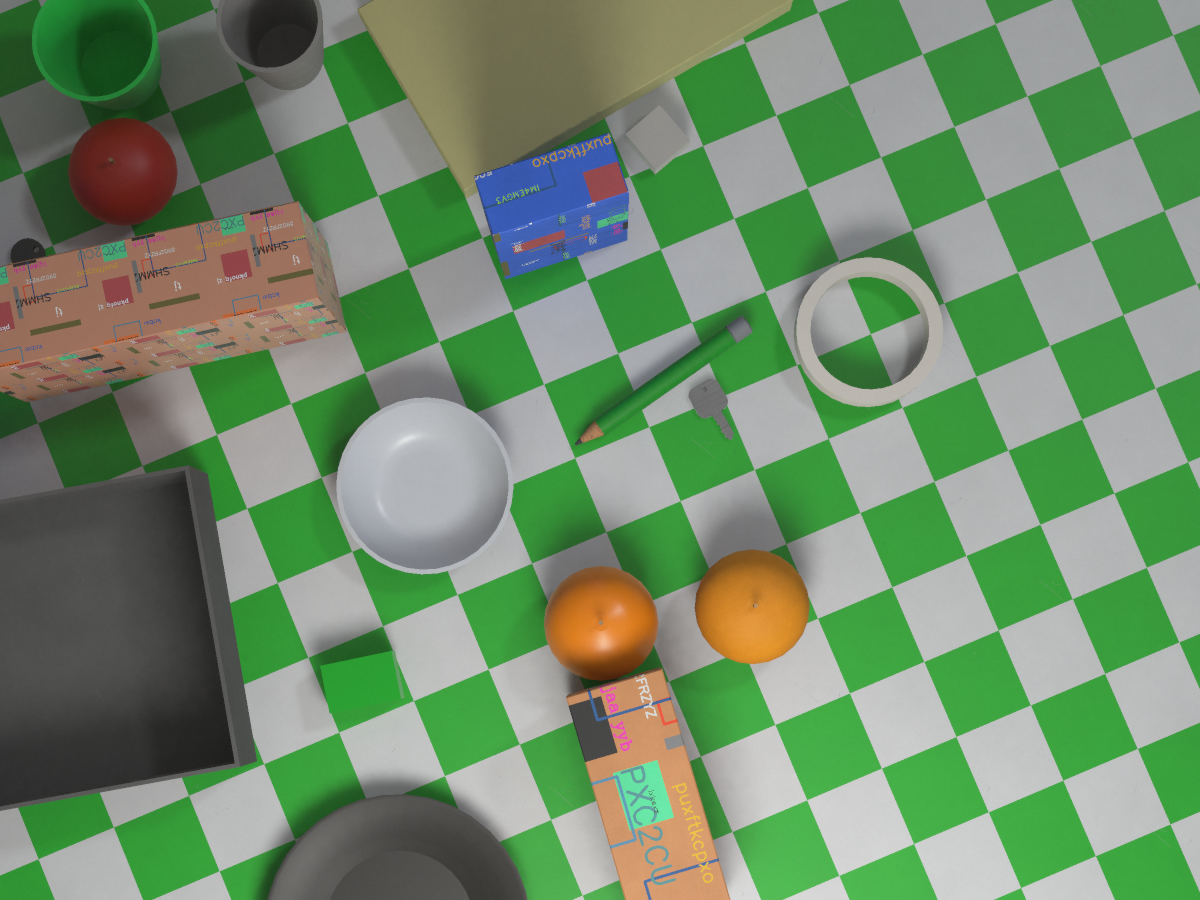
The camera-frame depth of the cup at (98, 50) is 5.5 feet.
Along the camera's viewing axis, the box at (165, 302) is 5.0 feet out.
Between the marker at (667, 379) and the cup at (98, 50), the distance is 1.4 feet.
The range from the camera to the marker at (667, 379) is 5.4 feet.
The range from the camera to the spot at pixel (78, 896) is 5.4 feet.
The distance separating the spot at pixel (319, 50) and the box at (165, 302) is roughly 0.7 feet.
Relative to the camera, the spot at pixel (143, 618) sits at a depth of 5.4 feet.
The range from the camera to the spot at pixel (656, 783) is 5.1 feet.
